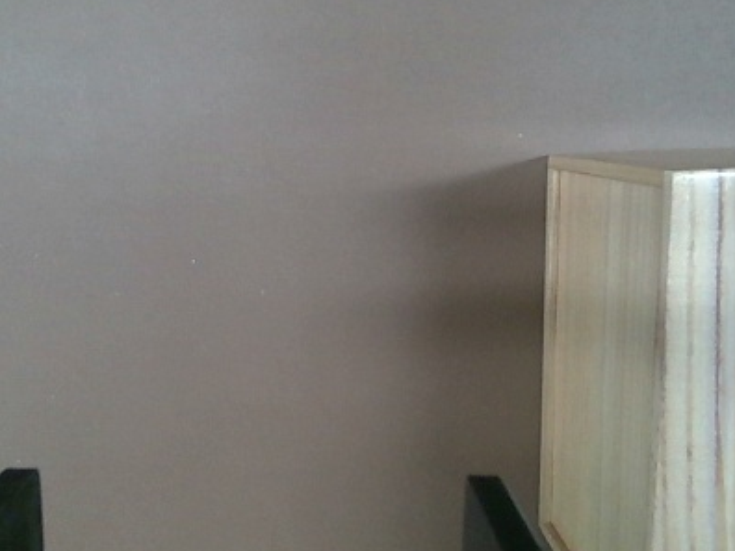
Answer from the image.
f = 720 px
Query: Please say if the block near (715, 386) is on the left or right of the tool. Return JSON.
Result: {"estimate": "right"}
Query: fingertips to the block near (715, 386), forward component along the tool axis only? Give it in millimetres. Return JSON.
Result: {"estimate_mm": 258}
